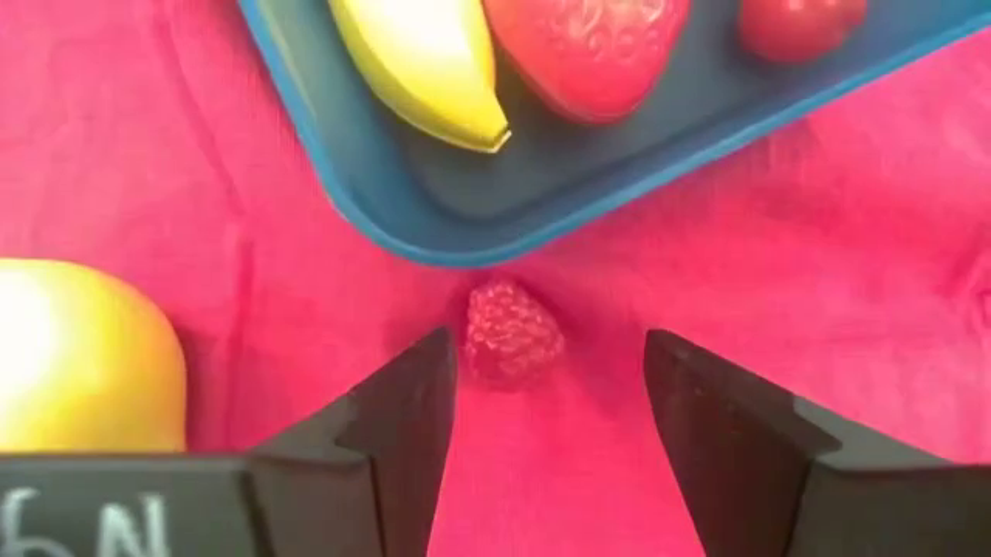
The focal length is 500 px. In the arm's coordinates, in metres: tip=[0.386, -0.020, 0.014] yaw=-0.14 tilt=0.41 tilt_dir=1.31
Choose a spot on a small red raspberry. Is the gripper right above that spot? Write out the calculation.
Small red raspberry: at (511, 328)
Going straight down, the gripper lands at: (530, 351)
Offset right in the image ≈ -0.005 m
Offset up in the image ≈ 0.006 m
Image right, in the arm's axes = (cos(yaw), sin(yaw)) = (cos(-0.14), sin(-0.14)) = (0.990, -0.140)
Image up, in the arm's axes = (-sin(yaw), cos(yaw)) = (0.140, 0.990)
Move = offset right × image right + offset up × image up = -0.005 × (0.990, -0.140) + 0.006 × (0.140, 0.990) = (-0.004, 0.007) m
Goal = tip + move = (0.386, -0.020) + (-0.004, 0.007) = (0.382, -0.013) m
Distance to move = √((-0.004)² + 0.007²) = 0.008 m
Lined up (within 0.02 m)? 0.008 < 0.02, so yes
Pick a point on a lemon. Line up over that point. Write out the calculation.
Lemon: at (78, 372)
Going straight down, the gripper lands at: (530, 351)
Offset right in the image ≈ -0.091 m
Offset up in the image ≈ 0.000 m
Image right, in the arm's axes = (cos(yaw), sin(yaw)) = (cos(-0.14), sin(-0.14)) = (0.990, -0.140)
Image up, in the arm's axes = (-sin(yaw), cos(yaw)) = (0.140, 0.990)
Move = offset right × image right + offset up × image up = -0.091 × (0.990, -0.140) + 0.000 × (0.140, 0.990) = (-0.090, 0.013) m
Goal = tip + move = (0.386, -0.020) + (-0.090, 0.013) = (0.296, -0.007) m
Distance to move = √((-0.090)² + 0.013²) = 0.091 m
Lined up already (within 0.02 m)? 0.091 ≥ 0.02, so no
